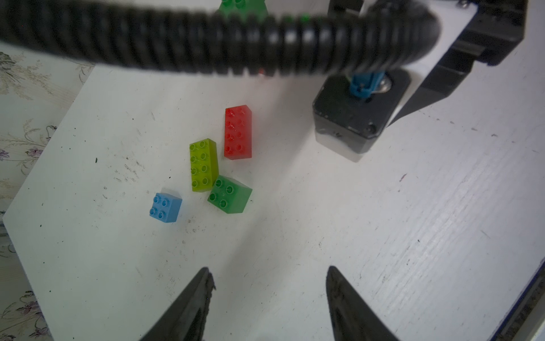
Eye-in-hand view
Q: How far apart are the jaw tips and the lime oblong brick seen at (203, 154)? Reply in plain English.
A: The lime oblong brick seen at (203, 154) is located 19.7 centimeters from the end effector's fingertips.
